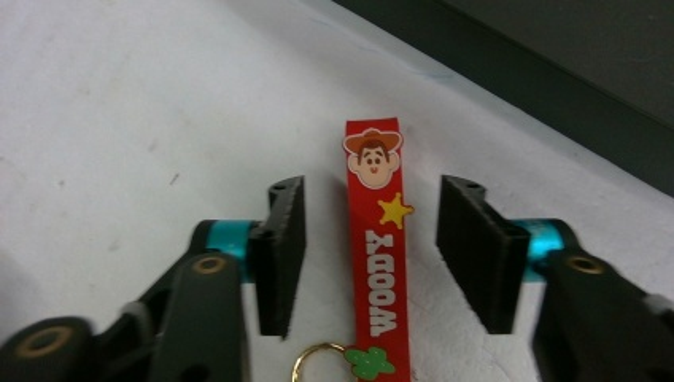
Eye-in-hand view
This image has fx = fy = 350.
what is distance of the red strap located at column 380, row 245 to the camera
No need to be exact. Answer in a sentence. The depth is 10 cm.
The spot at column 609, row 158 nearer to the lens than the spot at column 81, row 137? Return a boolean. true
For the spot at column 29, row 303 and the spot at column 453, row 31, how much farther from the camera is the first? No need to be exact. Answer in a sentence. The spot at column 29, row 303 sits 3 cm further back.
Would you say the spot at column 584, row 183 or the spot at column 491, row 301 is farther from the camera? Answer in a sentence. The spot at column 584, row 183 is the more distant one.
